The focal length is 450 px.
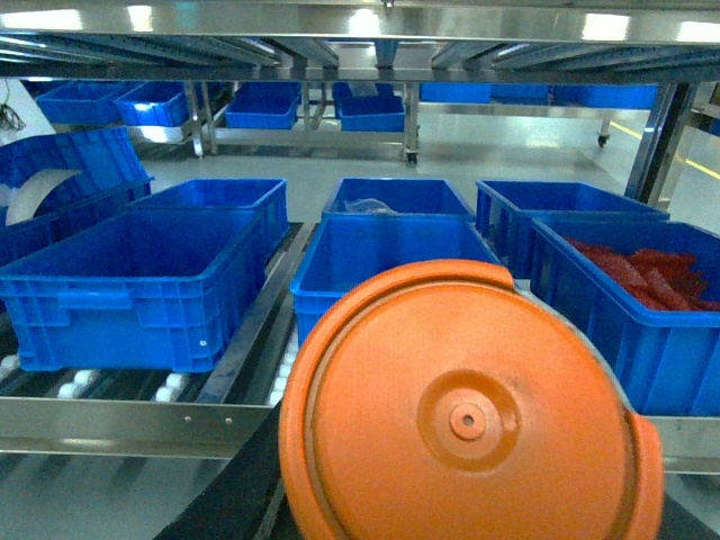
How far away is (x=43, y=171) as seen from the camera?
1.01 meters

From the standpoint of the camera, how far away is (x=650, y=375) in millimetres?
614

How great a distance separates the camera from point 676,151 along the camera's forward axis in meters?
1.16

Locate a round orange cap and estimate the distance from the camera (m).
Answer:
(467, 415), 0.071 m

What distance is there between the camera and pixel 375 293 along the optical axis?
7.1 cm

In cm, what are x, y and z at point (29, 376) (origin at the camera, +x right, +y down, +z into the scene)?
(-55.6, 15.9, 74.2)

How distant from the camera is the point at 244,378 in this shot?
0.69 meters

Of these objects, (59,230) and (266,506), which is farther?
(59,230)

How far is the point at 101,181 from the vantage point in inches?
46.87

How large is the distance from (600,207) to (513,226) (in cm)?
39.6

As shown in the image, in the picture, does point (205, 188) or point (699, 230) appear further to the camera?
point (205, 188)

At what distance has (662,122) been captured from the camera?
3.756ft

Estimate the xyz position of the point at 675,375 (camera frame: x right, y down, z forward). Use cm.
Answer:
(41.9, 13.0, 61.2)

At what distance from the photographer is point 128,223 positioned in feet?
3.31

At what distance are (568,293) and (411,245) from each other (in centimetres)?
34.0

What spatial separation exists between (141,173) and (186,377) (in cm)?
92.3

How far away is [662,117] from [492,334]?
4.478 feet

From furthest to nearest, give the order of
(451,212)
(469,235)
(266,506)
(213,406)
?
1. (451,212)
2. (469,235)
3. (213,406)
4. (266,506)
